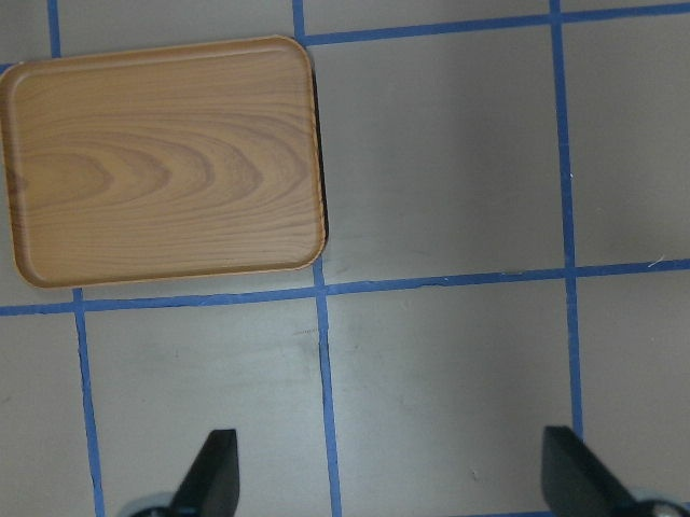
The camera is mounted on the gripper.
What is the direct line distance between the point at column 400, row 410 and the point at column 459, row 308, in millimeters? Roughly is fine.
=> Approximately 118 mm.
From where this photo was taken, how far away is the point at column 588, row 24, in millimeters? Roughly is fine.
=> Around 469 mm.
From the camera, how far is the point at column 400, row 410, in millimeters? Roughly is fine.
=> The depth is 495 mm.
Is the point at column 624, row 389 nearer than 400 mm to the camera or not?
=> no
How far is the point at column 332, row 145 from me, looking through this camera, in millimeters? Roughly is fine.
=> Close to 484 mm.
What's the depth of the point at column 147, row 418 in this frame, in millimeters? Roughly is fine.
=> 505 mm.
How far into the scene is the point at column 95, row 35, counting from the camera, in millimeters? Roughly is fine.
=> The depth is 487 mm.
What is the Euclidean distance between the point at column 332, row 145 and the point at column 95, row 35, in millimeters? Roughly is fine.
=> It's about 258 mm.
